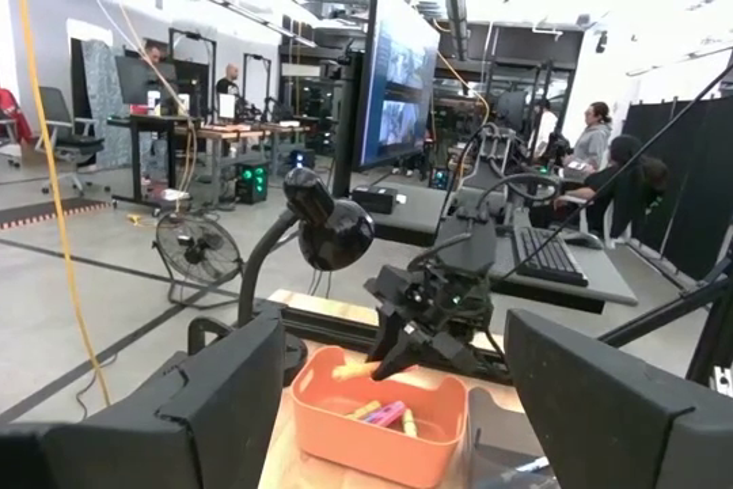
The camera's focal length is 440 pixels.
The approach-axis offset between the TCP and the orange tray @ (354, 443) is 292 millimeters.
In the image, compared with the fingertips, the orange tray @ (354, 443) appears lower.
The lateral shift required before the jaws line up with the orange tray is 7 millimeters to the left.
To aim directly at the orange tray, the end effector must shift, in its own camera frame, down.
